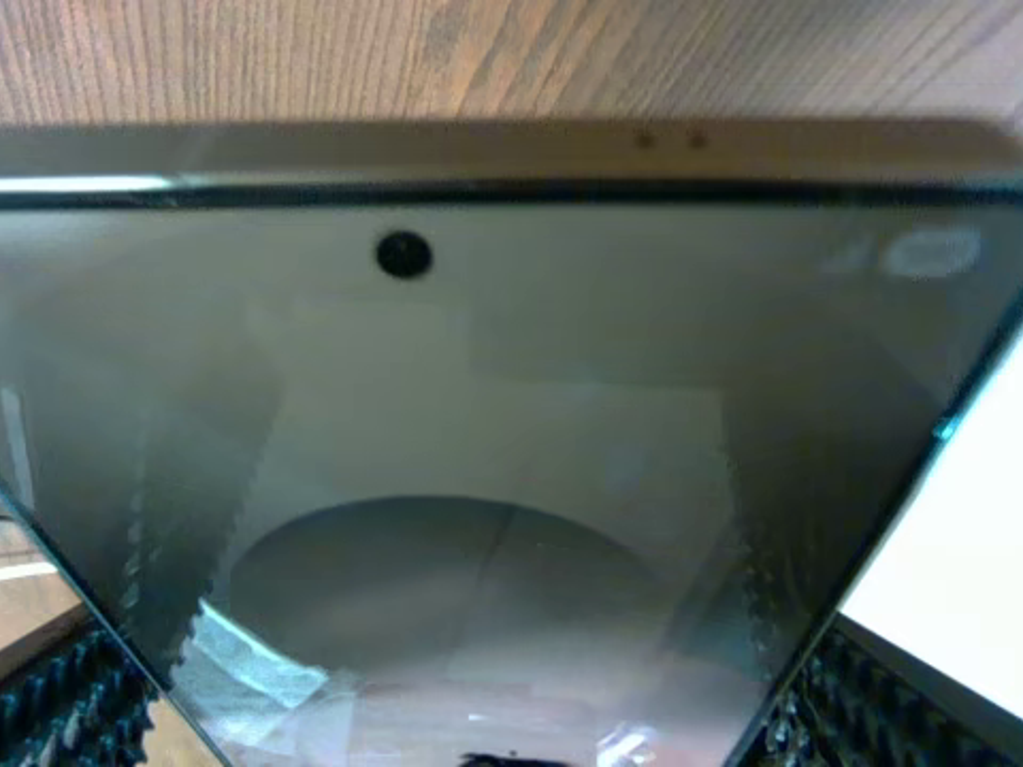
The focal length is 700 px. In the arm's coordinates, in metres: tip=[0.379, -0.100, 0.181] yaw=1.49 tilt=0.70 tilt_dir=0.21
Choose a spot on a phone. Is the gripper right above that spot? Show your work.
Phone: pixel (452, 412)
Going straight down, the gripper lands at: (468, 629)
Offset right in the image ≈ 0.001 m
Offset up in the image ≈ 0.047 m
Image right, in the arm's axes = (cos(yaw), sin(yaw)) = (cos(1.49), sin(1.49)) = (0.081, 0.997)
Image up, in the arm's axes = (-sin(yaw), cos(yaw)) = (-0.997, 0.081)
Move = offset right × image right + offset up × image up = 0.001 × (0.081, 0.997) + 0.047 × (-0.997, 0.081) = (-0.047, 0.005) m
New position = tip + move = (0.379, -0.100) + (-0.047, 0.005) = (0.332, -0.095) m
Length of the move = √((-0.047)² + 0.005²) = 0.047 m
Lined up (within 0.02 m)? 0.047 ≥ 0.02, so no
